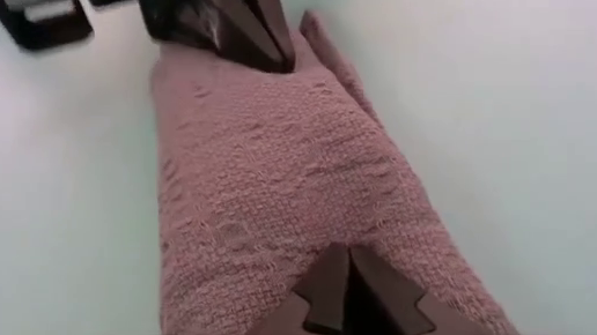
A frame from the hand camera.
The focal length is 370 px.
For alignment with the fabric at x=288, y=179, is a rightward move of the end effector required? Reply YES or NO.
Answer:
NO
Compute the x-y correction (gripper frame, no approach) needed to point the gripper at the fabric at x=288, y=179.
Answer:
left 17 mm; up 22 mm
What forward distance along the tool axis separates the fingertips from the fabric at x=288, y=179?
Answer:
10 mm
